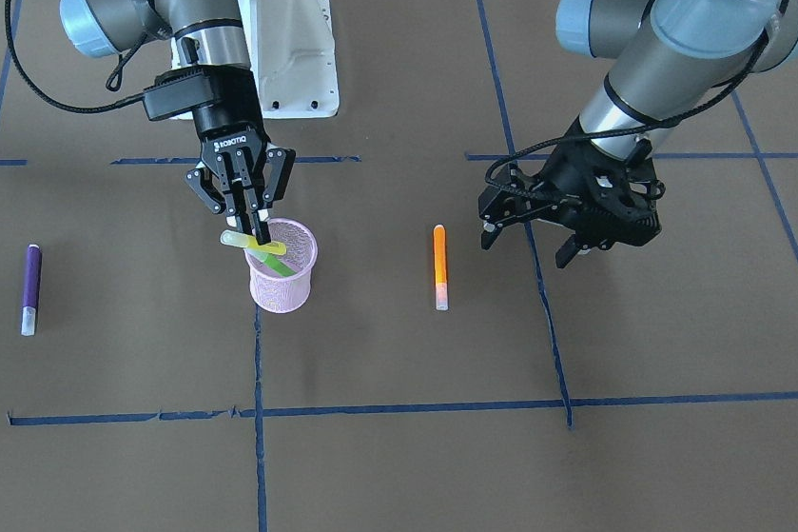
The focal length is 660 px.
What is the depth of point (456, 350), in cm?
88.3
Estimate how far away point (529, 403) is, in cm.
85.4
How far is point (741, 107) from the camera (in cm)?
107.9
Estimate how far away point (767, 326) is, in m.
0.918
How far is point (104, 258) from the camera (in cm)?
91.8
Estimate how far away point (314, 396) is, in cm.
84.3
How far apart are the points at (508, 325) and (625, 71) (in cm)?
41.0
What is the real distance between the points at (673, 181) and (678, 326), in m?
0.253
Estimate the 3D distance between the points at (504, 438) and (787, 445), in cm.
36.7
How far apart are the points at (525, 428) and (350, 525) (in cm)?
25.9
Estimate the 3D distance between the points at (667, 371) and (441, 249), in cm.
34.2
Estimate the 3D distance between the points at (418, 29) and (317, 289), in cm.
53.7
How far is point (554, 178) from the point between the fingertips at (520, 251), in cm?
12.7
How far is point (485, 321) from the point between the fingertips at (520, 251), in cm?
17.5
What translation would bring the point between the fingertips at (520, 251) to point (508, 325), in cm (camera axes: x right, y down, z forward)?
3.4, 8.1, 15.4
